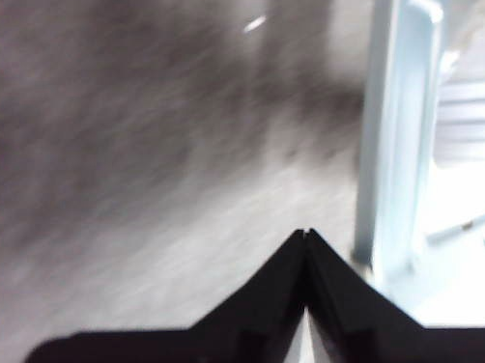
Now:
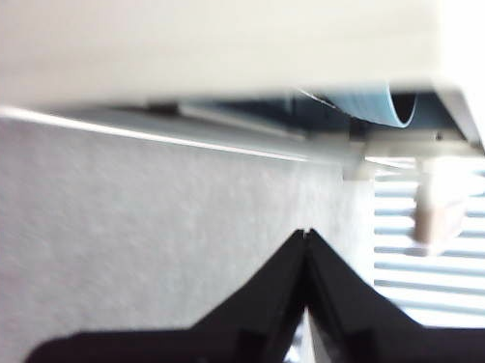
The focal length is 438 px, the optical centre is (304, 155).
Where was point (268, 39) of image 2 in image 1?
out of view
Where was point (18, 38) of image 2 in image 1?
out of view
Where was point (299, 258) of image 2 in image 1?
on the gripper
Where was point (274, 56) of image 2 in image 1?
out of view
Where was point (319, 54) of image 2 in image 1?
out of view
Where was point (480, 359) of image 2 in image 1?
on the gripper
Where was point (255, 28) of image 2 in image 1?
out of view
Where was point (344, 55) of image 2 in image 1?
out of view
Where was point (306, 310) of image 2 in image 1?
on the gripper
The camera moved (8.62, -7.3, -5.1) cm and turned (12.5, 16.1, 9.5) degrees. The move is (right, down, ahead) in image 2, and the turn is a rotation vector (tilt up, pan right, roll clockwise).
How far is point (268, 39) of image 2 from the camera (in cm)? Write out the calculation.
In image 1: out of view, so can't triangulate
Estimated depth ~ 11.2 cm
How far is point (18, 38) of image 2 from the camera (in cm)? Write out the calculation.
In image 1: out of view, so can't triangulate
Estimated depth ~ 15.2 cm
